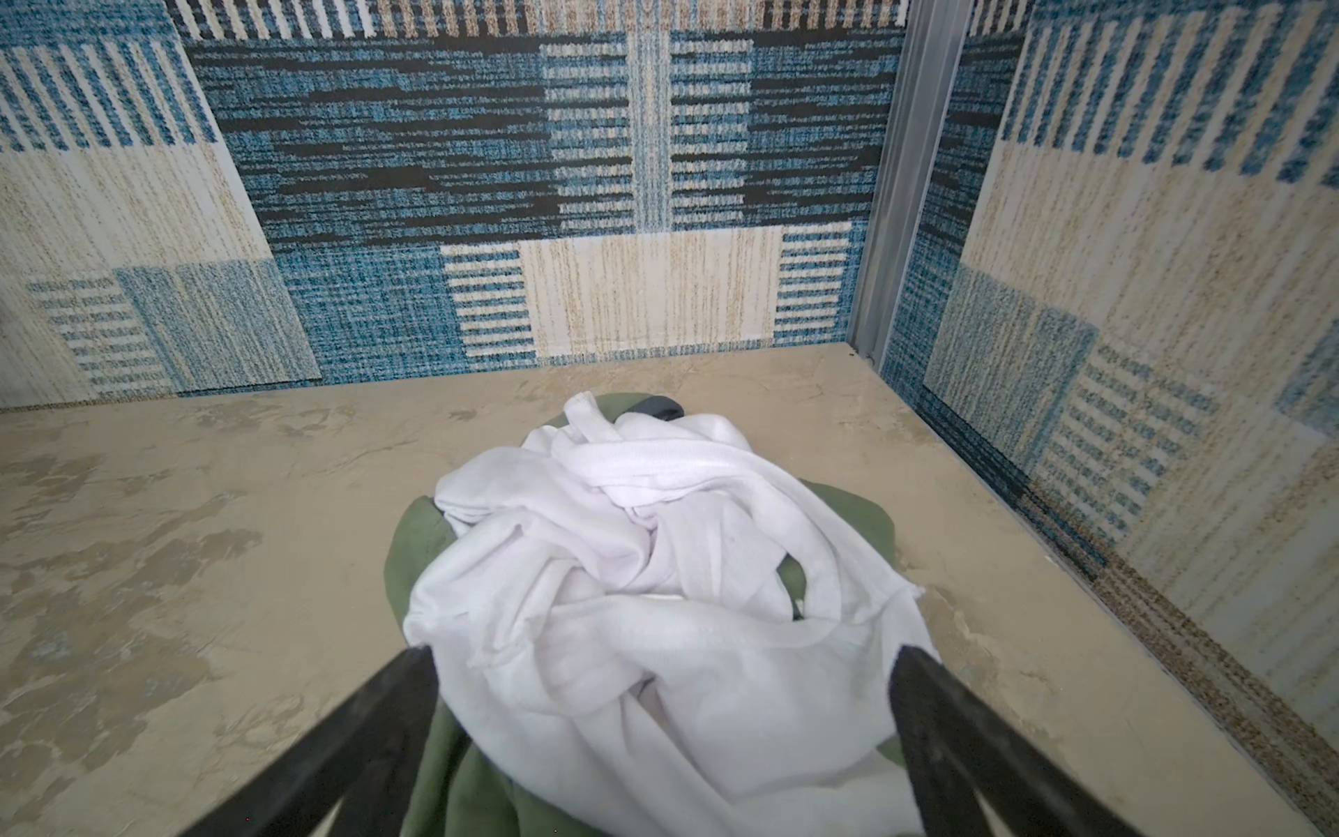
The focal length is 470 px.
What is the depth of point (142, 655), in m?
0.233
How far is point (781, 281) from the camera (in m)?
0.488
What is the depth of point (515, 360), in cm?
49.3
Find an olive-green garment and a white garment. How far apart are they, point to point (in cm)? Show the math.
Olive-green garment: pixel (467, 800), depth ≈ 13.9 cm
White garment: pixel (639, 687), depth ≈ 14.5 cm
Offset across the image ≈ 5.8 cm
Depth offset = 14.5 − 13.9 = 0.6 cm
Distance = √(offset across the image² + depth offset²) = √(5.8² + 0.6²) = 5.8 cm
